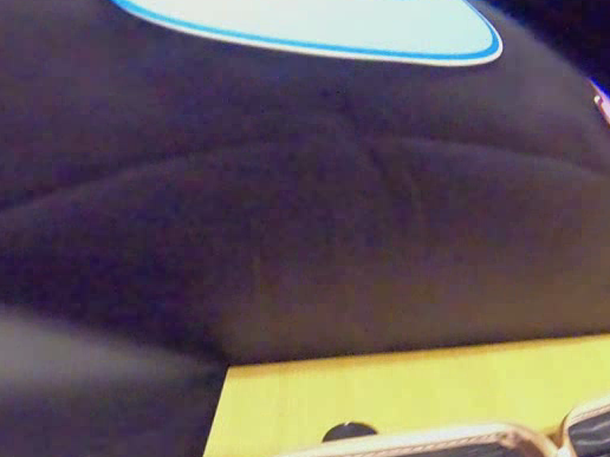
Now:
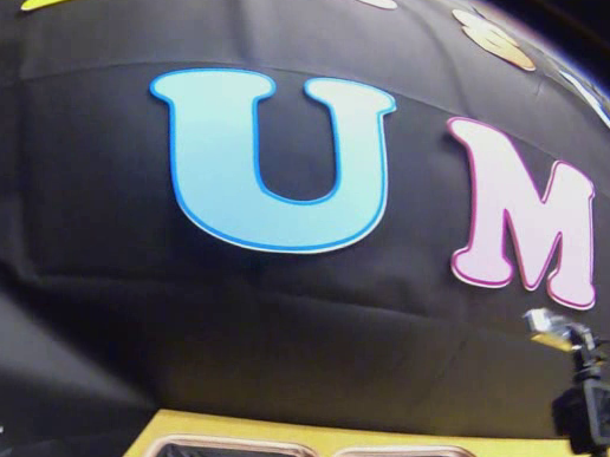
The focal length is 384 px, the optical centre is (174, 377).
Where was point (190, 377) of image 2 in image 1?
[265, 314]
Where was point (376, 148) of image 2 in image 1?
out of view
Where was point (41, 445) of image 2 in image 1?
out of view
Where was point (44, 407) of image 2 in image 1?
[59, 424]
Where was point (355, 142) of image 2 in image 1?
out of view
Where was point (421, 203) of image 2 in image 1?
out of view
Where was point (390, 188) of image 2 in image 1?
out of view
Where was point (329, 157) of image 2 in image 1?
out of view
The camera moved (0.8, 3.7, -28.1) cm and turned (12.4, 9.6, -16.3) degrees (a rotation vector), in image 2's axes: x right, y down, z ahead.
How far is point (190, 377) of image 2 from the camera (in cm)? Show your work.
Match in image 1: (265, 314)
Lens distortion: too large to triangulate
Estimated depth ≈ 64.7 cm
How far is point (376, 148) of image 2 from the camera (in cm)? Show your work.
Match in image 1: out of view, so can't triangulate
Estimated depth ≈ 35.3 cm
